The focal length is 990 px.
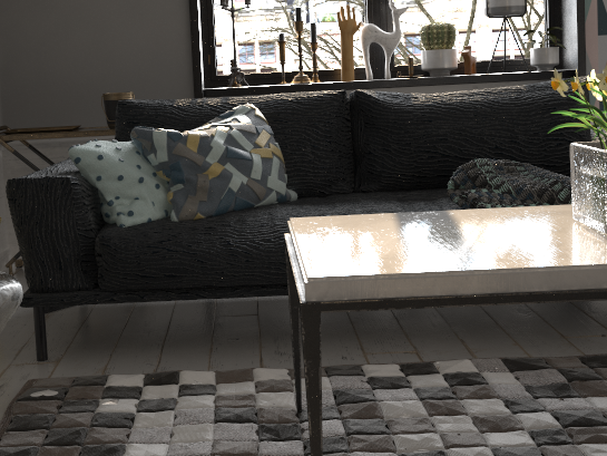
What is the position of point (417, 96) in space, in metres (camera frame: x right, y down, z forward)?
(0.42, -0.49, 3.67)

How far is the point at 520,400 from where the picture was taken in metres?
2.58

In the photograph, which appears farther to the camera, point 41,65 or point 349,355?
point 41,65

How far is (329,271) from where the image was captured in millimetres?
1824

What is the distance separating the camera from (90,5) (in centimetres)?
452

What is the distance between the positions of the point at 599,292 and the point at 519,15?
121 inches

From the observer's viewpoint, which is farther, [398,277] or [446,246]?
[446,246]

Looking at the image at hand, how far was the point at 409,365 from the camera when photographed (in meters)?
2.89

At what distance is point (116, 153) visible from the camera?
3198mm

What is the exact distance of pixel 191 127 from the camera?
3.53 meters

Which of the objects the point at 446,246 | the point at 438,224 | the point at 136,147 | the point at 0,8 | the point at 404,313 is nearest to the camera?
the point at 446,246

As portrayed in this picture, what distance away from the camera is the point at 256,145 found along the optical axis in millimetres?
3371

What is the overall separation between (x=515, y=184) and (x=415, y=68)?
1.75m

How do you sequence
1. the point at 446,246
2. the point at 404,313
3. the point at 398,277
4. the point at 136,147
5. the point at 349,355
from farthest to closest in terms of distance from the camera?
the point at 404,313
the point at 136,147
the point at 349,355
the point at 446,246
the point at 398,277

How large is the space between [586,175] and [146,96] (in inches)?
112

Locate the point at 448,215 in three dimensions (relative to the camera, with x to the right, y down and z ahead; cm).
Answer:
(34, -3, 241)

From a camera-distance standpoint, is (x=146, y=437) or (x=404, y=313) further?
(x=404, y=313)

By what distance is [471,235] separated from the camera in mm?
2129

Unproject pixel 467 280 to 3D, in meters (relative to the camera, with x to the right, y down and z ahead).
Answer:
(0.29, 0.09, 1.79)

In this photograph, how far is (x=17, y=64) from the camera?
4544 mm

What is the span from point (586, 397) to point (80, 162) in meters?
1.65

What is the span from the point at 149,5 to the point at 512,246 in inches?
118

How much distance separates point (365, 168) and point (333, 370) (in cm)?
102
